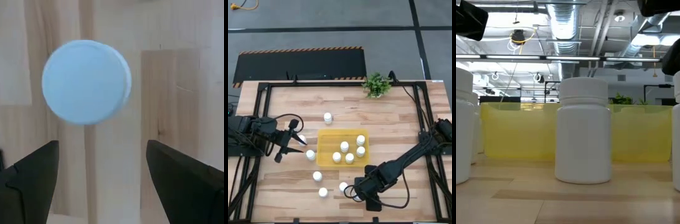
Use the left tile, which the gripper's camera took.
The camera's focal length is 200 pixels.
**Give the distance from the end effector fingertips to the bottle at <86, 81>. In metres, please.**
Distance is 0.043 m.

